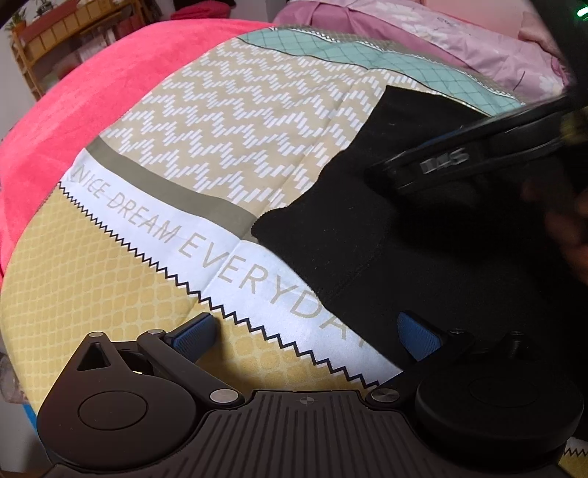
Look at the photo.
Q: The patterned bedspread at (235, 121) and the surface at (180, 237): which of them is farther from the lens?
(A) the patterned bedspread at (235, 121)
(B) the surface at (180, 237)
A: A
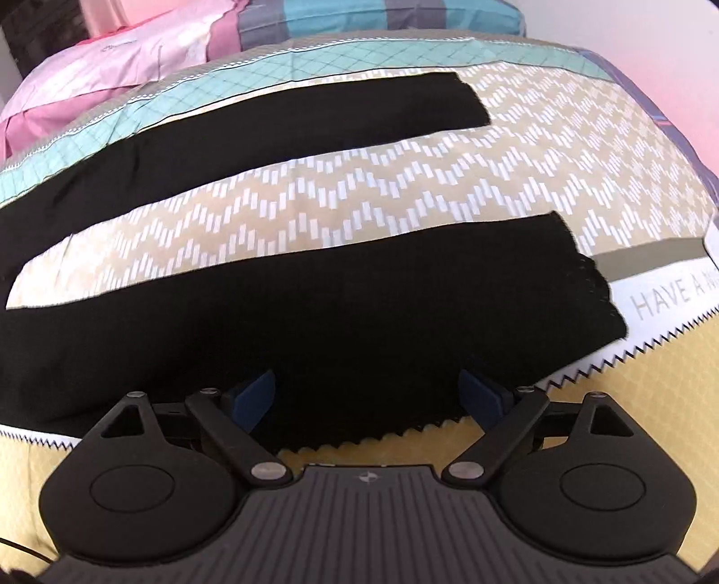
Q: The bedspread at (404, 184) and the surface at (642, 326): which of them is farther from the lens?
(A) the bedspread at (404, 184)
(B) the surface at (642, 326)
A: A
